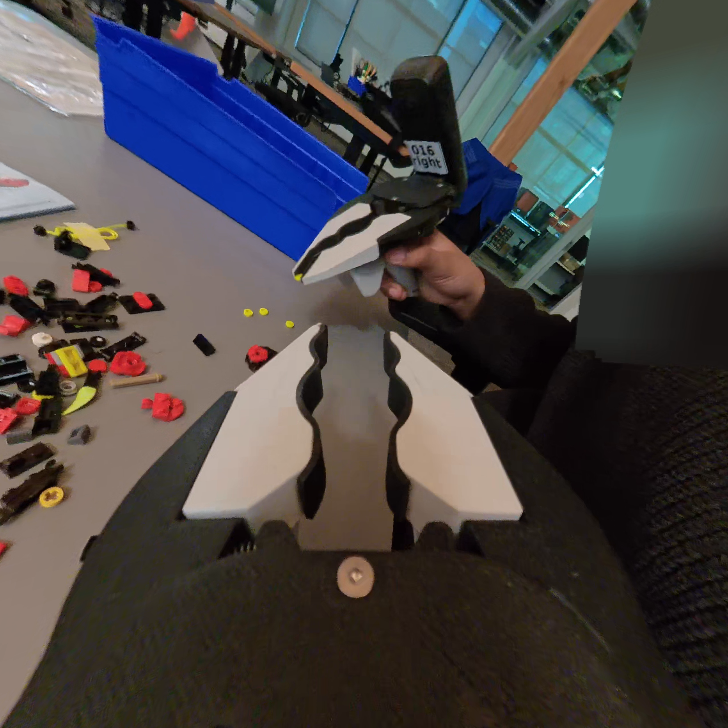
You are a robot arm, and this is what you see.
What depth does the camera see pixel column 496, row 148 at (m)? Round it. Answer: about 2.30 meters
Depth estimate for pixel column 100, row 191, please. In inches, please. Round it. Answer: about 12 inches
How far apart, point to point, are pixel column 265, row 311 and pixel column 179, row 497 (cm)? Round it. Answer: about 26 centimeters
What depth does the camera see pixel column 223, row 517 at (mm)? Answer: about 63 millimeters
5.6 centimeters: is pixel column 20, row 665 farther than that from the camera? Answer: yes
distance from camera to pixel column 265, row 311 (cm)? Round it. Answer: about 30 centimeters
